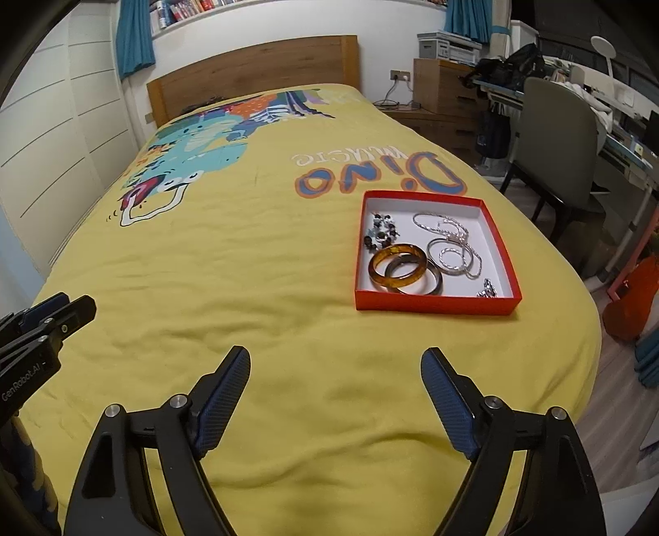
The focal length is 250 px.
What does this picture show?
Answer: A robot gripper with open jaws is in front of a bed with a yellow cartoon-print cover, on which sits a shallow red-edged box of bracelets and other jewellery, with a desk and chair in the background.
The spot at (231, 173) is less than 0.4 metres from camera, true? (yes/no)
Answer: no
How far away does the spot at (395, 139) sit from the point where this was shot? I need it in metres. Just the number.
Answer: 0.678
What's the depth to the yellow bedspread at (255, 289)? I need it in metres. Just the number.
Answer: 0.318
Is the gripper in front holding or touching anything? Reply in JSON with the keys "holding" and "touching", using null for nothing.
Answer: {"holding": null, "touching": null}
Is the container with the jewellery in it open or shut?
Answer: Open, with no lid on
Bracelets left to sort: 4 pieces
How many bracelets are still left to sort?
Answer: 4 pieces
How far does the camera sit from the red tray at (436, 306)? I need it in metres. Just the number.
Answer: 0.268
